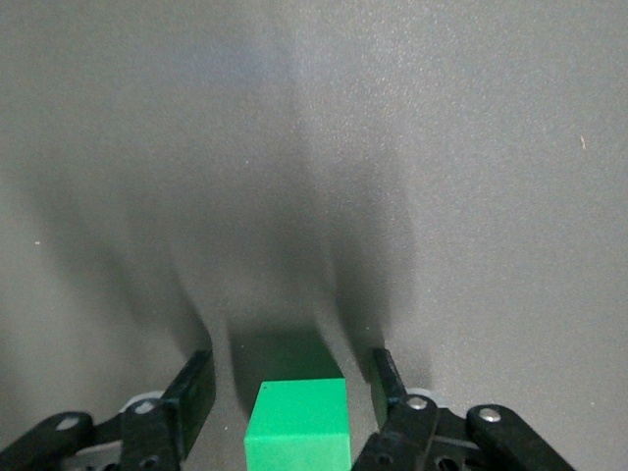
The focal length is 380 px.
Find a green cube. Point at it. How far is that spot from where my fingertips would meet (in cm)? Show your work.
Where the fingertips would meet: pixel (293, 383), depth ≈ 16.4 cm
Green cube: pixel (299, 425), depth ≈ 12.7 cm
Ahead = object depth - fingertip depth = 12.7 - 16.4 = -3.7 cm
Right of the fingertips ≈ 0.5 cm
Down from the fingertips ≈ 0.0 cm
Distance = √(ahead² + right² + down²) = √((-3.7)² + 0.5² + 0.0²) = 3.7 cm
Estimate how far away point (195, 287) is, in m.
0.149
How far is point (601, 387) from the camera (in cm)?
15.4
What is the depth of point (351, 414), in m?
0.158
